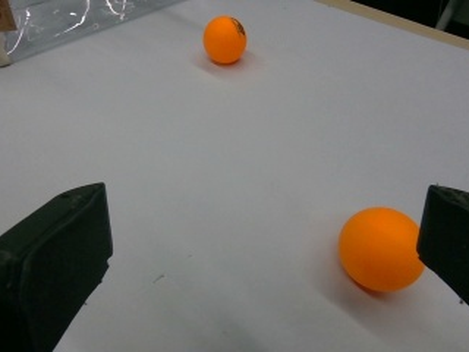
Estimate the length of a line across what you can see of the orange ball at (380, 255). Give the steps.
True span: about 3.7 cm
Edges: (373, 209), (386, 290)
Apparent span = sqrt((386 - 373)^2 + (290 - 209)^2) = 82 px
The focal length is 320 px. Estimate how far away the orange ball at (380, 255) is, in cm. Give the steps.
Depth = focal length * true span / apparent span = 320 * 3.7 / 82 = 14.4 cm
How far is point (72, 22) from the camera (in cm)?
34.2
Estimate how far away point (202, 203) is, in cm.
19.2
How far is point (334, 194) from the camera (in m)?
0.20
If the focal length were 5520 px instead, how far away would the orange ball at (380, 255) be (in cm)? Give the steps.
Depth = focal length * true span / apparent span = 5520 * 3.7 / 82 = 249.1 cm
